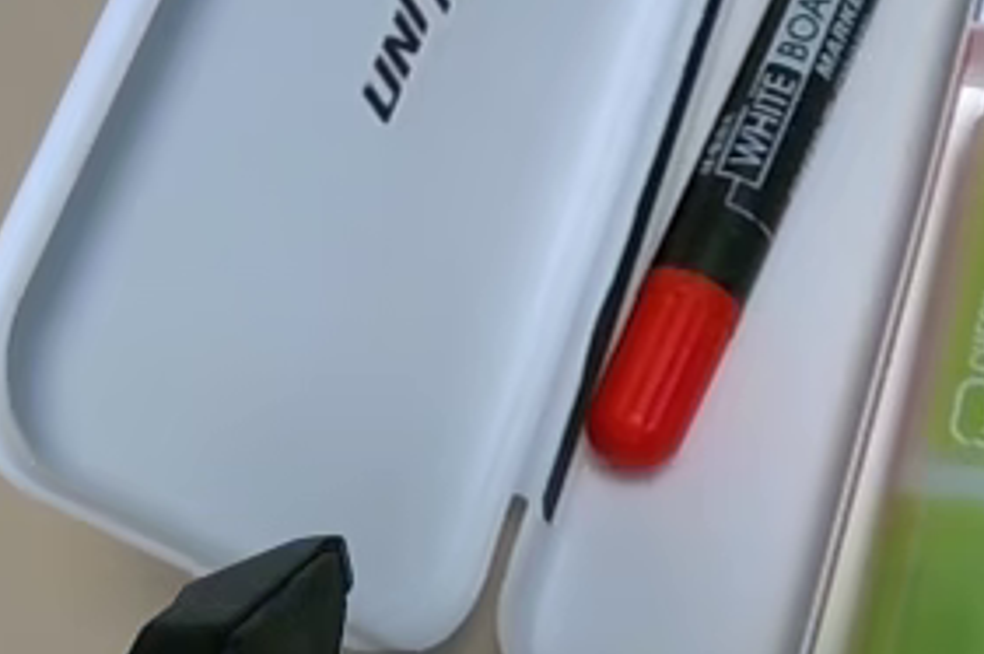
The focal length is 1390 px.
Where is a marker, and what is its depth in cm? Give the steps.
Location: (730, 208)
Opposite edges: (708, 145), (794, 183)
Size in pixels = sqrt((794 - 708)^2 + (183 - 145)^2) = 94 px
Real size: about 1.6 cm
Depth = focal length * real size / size in pixels = 1390 * 1.6 / 94 = 23.7 cm
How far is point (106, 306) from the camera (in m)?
0.17
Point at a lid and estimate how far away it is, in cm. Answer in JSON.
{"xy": [302, 260], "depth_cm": 19.2}
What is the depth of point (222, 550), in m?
0.18
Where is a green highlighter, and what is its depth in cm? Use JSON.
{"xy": [947, 652], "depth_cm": 20.8}
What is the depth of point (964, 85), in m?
0.25
